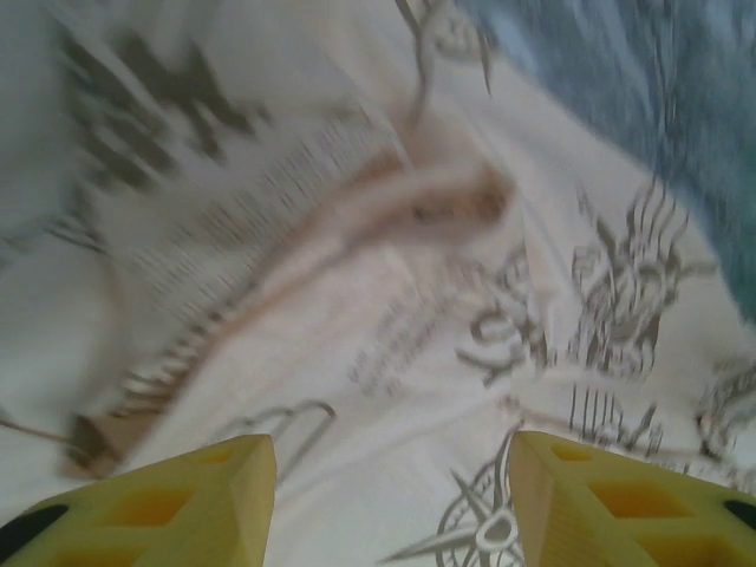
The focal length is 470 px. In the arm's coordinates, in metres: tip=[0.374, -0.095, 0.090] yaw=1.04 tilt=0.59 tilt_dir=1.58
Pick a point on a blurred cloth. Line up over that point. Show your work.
Blurred cloth: at (390, 354)
Spot straight below the gripper: (296, 374)
Offset right in the image: about 0.032 m
Offset up in the image: about 0.001 m
Image right, in the arm's axes = (cos(yaw), sin(yaw)) = (cos(1.04), sin(1.04)) = (0.506, 0.862)
Image up, in the arm's axes = (-sin(yaw), cos(yaw)) = (-0.862, 0.506)
Move = offset right * image right + offset up * image up = 0.032 * (0.506, 0.862) + 0.001 * (-0.862, 0.506) = (0.015, 0.028) m
Goal = tip + move = (0.374, -0.095) + (0.015, 0.028) = (0.389, -0.067) m
Length of the move = sqrt(0.015^2 + 0.028^2) = 0.032 m
Already lined up (within 0.02 m)? 0.032 >= 0.02, so no
